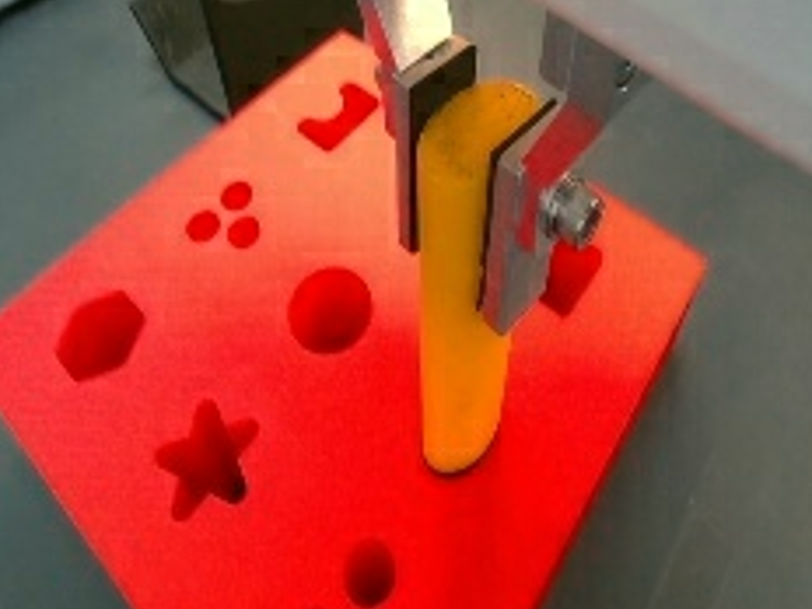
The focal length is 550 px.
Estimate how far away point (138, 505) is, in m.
0.192
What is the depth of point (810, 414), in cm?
26.6
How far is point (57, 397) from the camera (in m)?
0.213
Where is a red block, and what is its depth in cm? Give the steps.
Position in the image: (239, 460)
Edge pixels: (53, 267), (554, 568)
Span in pixels = √((554 − 53)² + (568 − 267)²) = 584 px
True span ≈ 23.4 cm
Distance = focal length × true span / span in pixels = 550 × 23.4 / 584 = 22.0 cm
